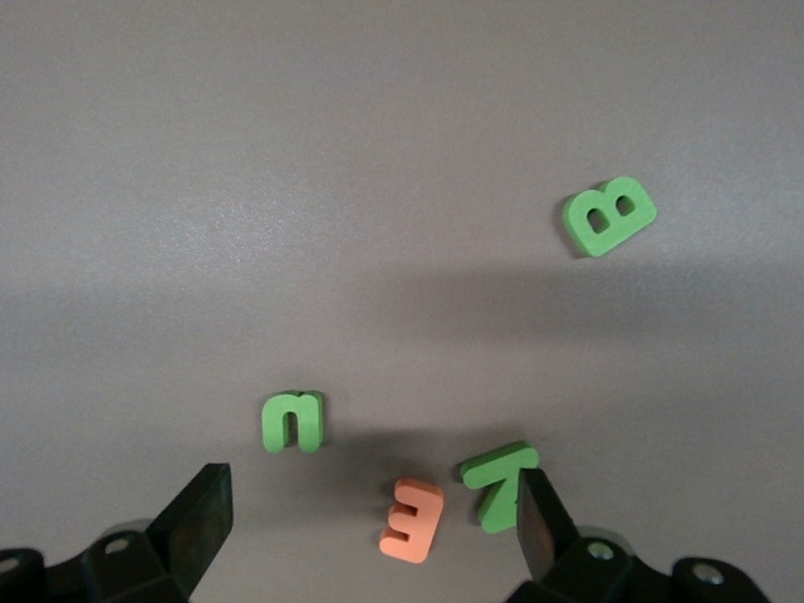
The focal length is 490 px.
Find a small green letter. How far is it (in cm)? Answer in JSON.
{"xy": [607, 216], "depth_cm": 18.8}
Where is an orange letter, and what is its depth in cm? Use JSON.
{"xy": [415, 515], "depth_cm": 20.1}
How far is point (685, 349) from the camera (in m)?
0.200
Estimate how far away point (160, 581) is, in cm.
8.9
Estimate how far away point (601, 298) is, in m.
0.199
